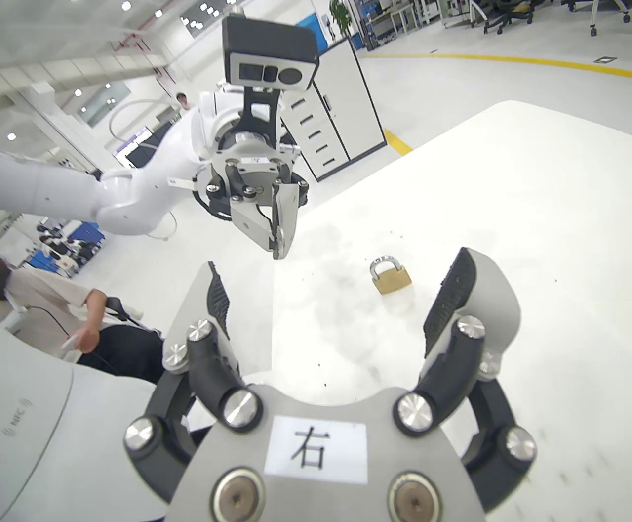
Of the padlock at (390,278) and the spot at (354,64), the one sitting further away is the spot at (354,64).
